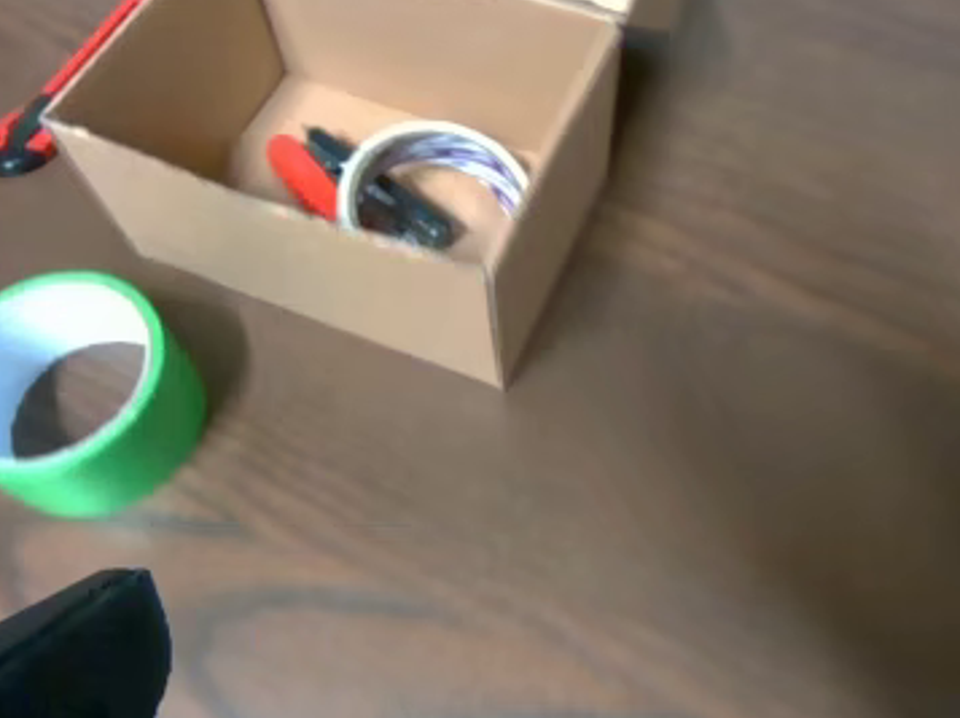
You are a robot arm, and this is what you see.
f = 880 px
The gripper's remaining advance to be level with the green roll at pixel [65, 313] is 0.261 metres.
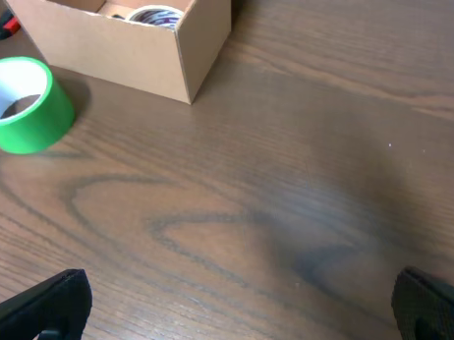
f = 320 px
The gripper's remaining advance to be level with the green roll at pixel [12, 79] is 0.278 metres.
